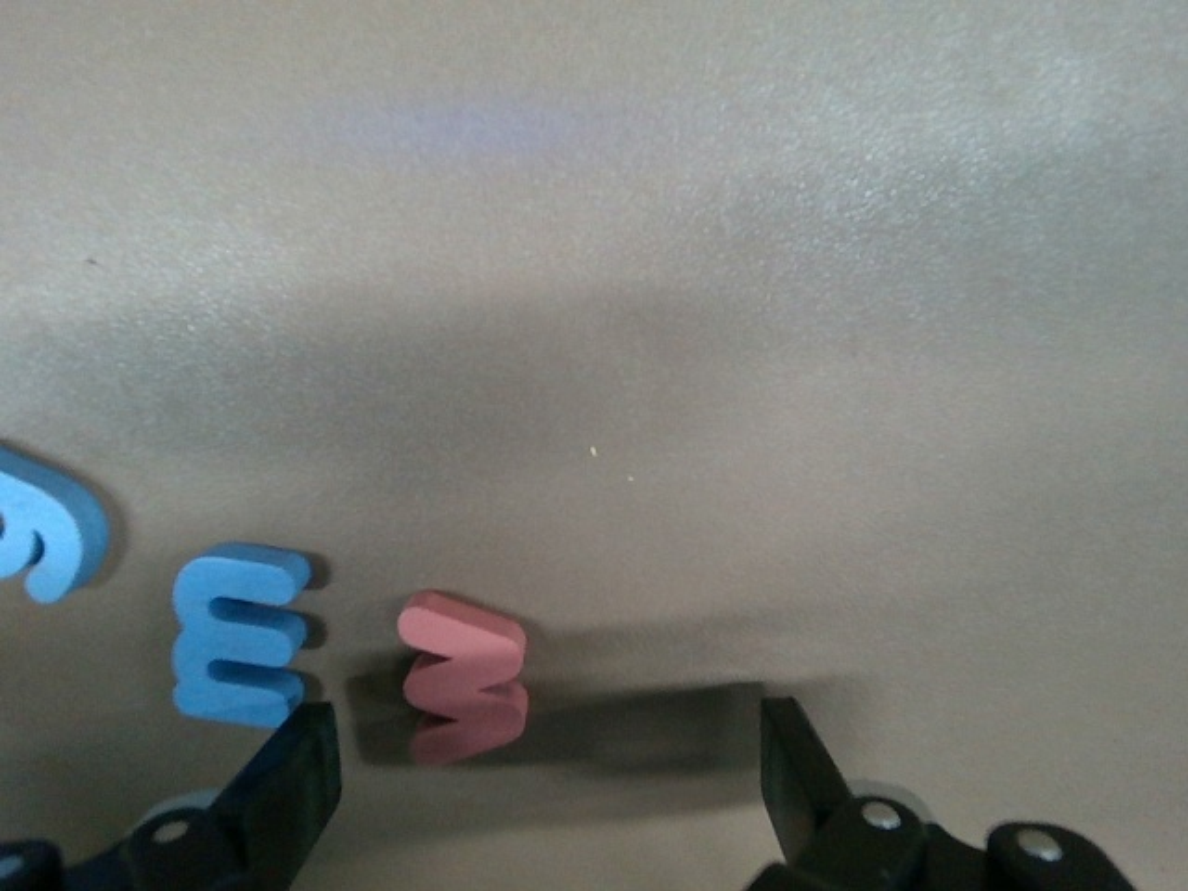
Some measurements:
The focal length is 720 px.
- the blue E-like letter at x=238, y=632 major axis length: 38 millimeters
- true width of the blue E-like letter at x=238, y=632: 25 millimeters
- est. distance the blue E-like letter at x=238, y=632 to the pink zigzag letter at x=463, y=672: 45 millimeters
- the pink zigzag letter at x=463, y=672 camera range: 144 millimeters
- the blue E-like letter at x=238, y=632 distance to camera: 142 millimeters
